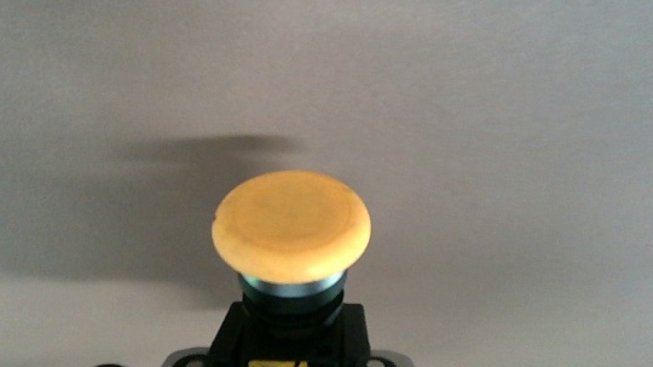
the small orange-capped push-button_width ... 4 cm
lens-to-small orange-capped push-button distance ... 11 cm
